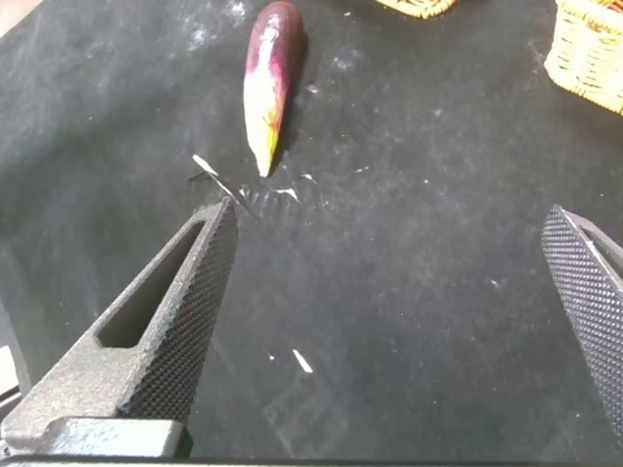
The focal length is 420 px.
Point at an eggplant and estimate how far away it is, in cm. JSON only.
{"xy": [268, 79], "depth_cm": 35.6}
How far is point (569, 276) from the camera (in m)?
0.12
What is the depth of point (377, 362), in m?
0.27
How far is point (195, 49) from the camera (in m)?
0.46
